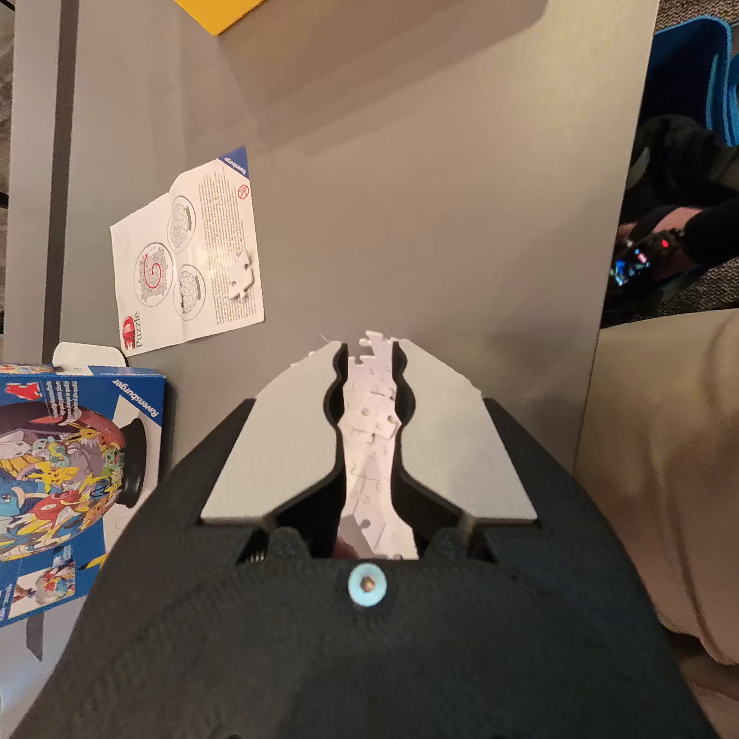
Say which is nearer to the lens: point (x=689, y=73) or the grey table at pixel (x=440, y=200). the grey table at pixel (x=440, y=200)
What distance separates point (x=21, y=475) from the camera? 22.8 centimeters
distance from camera to point (x=102, y=233)? 35.4 centimeters
By how much does the camera's distance to point (x=693, y=565) exceed its distance to point (x=566, y=521)? 9.3 centimeters
How far back from the lens is point (x=694, y=683)? 18.3 centimeters
In this picture, how far from the camera is point (x=664, y=567)? 16.3 centimeters
Estimate the true distance between point (x=694, y=683) and point (x=664, y=567). 9.1 centimeters
